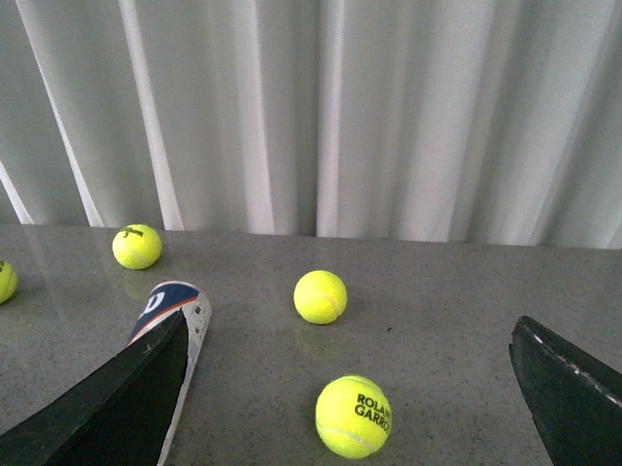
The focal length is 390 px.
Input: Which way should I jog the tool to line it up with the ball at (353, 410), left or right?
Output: Right.
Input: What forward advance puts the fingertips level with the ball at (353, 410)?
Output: Around 0.115m.
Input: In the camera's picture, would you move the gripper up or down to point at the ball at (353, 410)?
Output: Down.
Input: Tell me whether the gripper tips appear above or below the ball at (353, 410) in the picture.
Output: Above.
